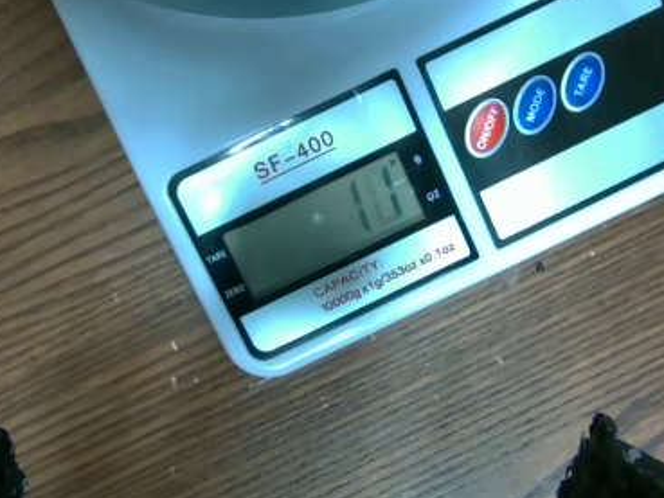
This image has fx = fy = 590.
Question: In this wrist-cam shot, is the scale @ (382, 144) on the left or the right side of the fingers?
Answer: Right.

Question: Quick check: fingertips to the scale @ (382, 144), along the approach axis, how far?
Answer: 8.3 cm.

